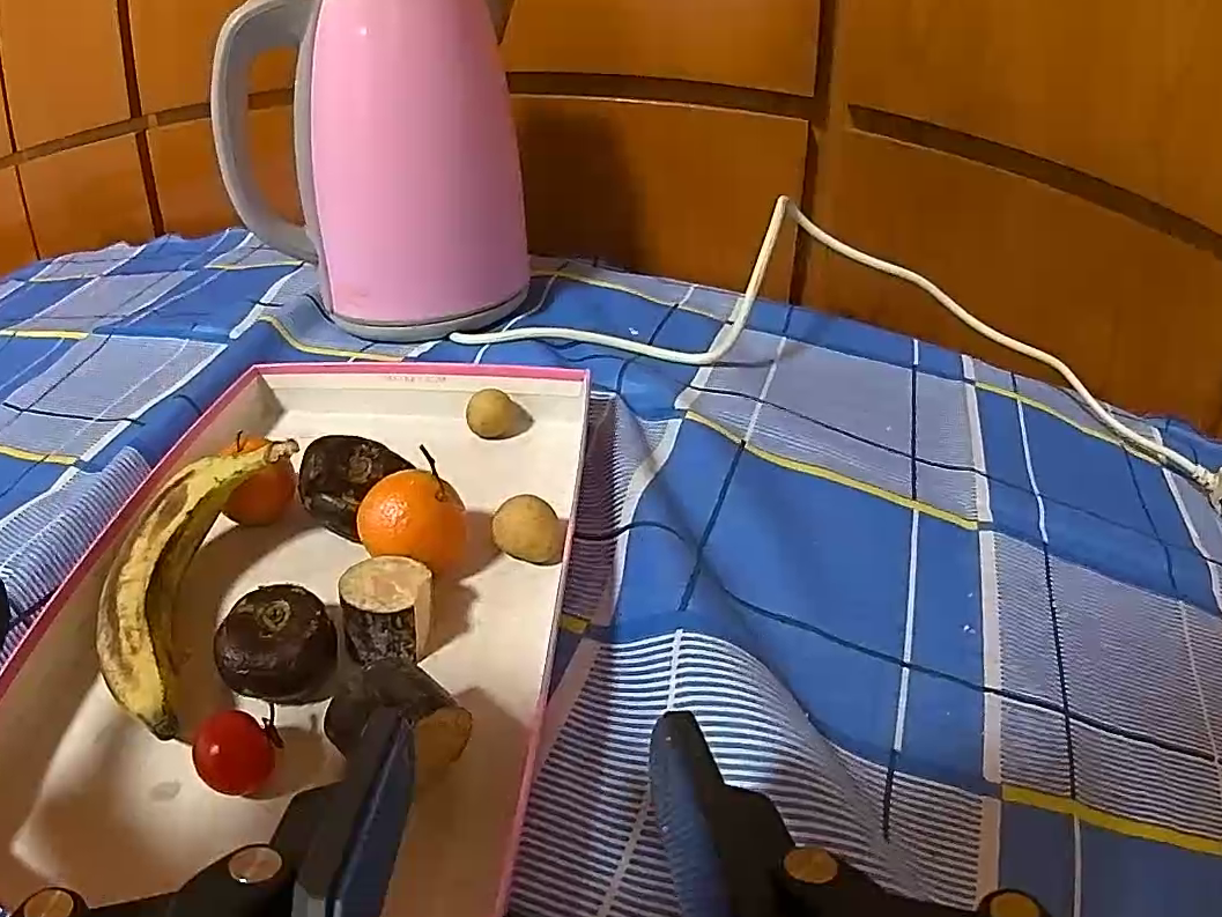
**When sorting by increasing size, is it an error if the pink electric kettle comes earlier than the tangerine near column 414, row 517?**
Yes

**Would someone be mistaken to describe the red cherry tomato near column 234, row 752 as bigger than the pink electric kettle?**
Yes

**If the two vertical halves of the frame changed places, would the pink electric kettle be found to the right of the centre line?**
Yes

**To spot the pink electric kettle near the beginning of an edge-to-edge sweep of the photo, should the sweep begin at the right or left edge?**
Left

